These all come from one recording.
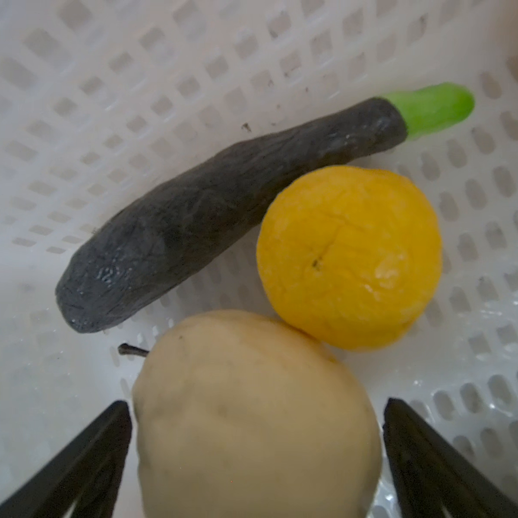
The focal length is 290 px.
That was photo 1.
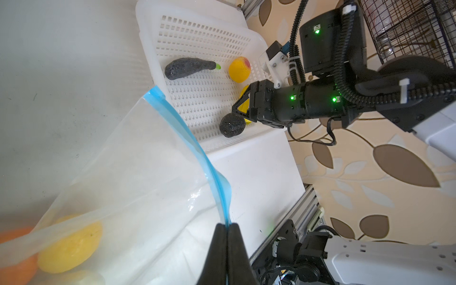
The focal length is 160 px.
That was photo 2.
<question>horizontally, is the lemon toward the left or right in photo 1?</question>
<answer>Right.</answer>
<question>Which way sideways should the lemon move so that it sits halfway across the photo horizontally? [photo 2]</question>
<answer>Right.</answer>
